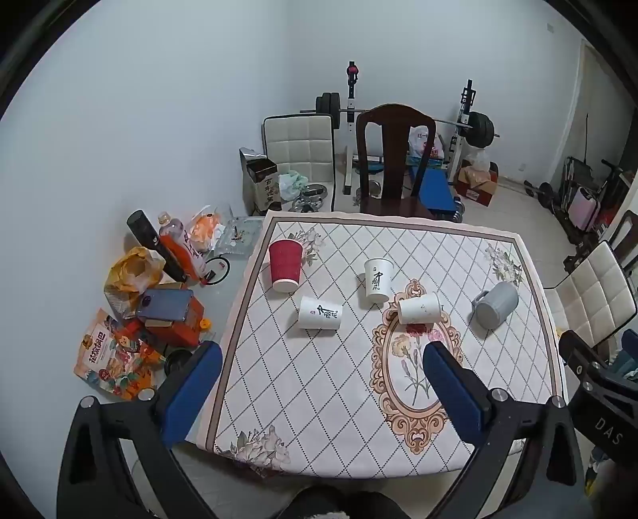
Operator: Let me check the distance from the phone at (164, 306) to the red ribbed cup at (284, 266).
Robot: Taking depth into account, the phone at (164, 306) and the red ribbed cup at (284, 266) are 29.4 cm apart.
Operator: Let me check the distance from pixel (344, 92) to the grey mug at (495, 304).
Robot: Taking depth into account, pixel (344, 92) and the grey mug at (495, 304) are 209.1 cm apart.
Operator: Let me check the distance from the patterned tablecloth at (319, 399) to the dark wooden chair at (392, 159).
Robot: Taking depth into account, the patterned tablecloth at (319, 399) and the dark wooden chair at (392, 159) are 116.3 cm apart.
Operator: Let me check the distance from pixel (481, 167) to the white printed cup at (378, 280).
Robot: Taking depth into account, pixel (481, 167) and the white printed cup at (378, 280) are 200.2 cm apart.
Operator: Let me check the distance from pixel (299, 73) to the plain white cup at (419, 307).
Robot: Taking depth into account, pixel (299, 73) and the plain white cup at (419, 307) are 213.2 cm apart.
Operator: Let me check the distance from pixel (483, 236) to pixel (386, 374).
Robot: Taking depth into account, pixel (483, 236) and pixel (386, 374) are 56.0 cm apart.
